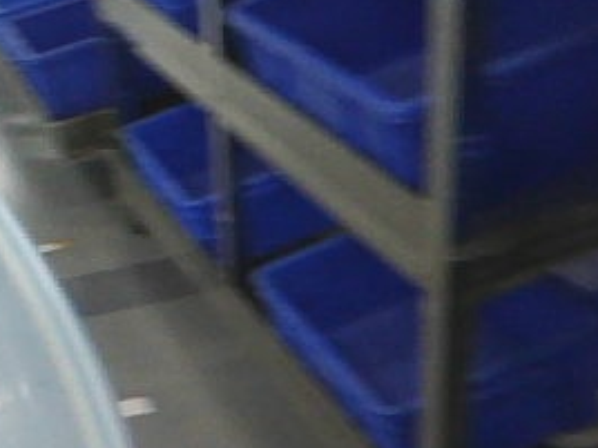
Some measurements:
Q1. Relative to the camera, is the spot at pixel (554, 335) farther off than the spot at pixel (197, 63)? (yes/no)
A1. No.

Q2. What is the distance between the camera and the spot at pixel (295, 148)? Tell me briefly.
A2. About 152 centimeters from the camera.

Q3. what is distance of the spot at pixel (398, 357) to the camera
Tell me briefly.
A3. 170 centimeters.

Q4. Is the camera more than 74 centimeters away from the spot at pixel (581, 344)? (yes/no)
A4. Yes.

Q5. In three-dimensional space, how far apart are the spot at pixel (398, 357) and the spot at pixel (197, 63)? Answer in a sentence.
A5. That's roughly 57 centimeters.

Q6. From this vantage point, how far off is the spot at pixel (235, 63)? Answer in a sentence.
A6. The depth is 170 centimeters.

